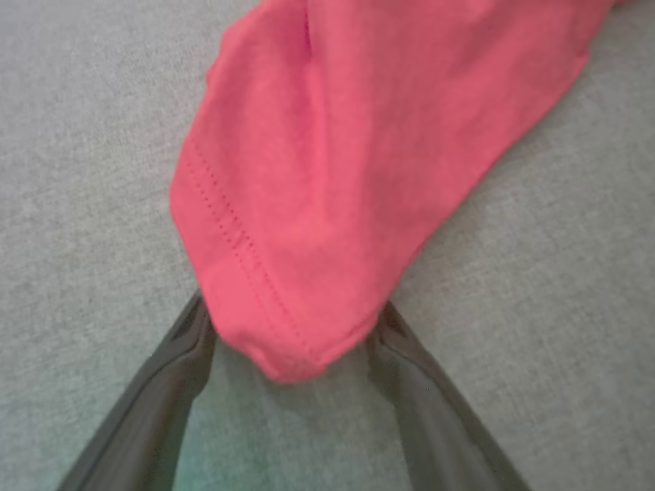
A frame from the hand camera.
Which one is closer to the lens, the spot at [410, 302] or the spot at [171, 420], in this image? The spot at [171, 420].
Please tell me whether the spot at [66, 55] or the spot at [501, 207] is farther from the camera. The spot at [66, 55].
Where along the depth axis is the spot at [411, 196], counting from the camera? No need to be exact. 10cm.
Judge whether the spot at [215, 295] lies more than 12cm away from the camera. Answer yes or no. No.
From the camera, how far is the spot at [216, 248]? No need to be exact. 9cm.
